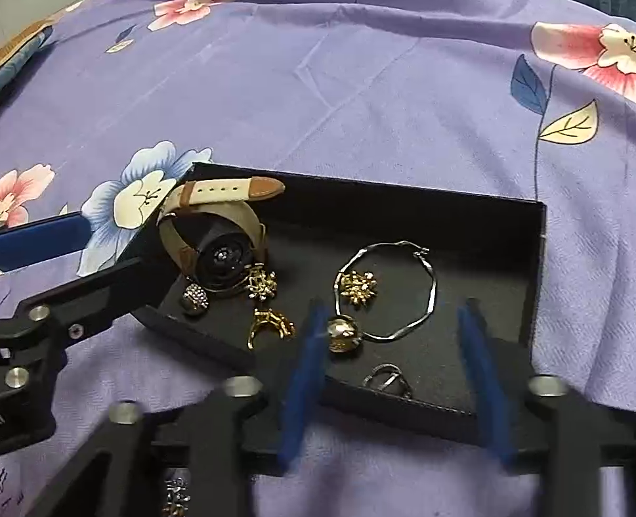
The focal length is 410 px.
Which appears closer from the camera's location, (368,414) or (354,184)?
(368,414)

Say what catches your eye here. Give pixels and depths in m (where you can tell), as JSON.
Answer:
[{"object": "cream-strapped watch", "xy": [219, 234], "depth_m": 0.244}, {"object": "black tray", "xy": [534, 280], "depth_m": 0.133}, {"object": "silver ring", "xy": [393, 377]}, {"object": "crystal brooch", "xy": [194, 297], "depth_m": 0.209}]

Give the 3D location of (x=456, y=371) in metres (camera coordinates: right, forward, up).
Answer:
(0.056, 0.157, -0.048)

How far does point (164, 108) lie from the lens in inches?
14.37

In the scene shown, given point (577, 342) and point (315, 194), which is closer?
point (577, 342)

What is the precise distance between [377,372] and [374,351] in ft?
0.033

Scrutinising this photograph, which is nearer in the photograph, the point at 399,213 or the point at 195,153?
the point at 399,213

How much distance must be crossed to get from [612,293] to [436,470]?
4.20 inches

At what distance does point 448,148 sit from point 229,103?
20.5 cm

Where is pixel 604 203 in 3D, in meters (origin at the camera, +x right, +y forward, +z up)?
(0.149, 0.171, 0.025)

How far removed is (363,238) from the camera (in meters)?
0.209

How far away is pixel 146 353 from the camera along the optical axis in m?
0.205

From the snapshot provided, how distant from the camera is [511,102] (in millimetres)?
244

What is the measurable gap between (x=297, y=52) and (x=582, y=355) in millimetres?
361

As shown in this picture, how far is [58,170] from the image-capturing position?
1.134 ft

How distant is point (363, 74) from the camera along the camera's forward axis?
0.313m

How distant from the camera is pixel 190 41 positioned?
0.450m

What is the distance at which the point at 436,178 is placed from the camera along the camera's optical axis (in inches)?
8.84
